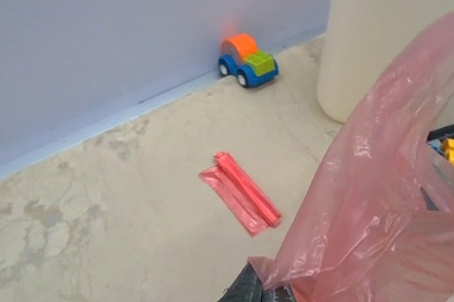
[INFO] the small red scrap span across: 4 cm
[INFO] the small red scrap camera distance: 55 cm
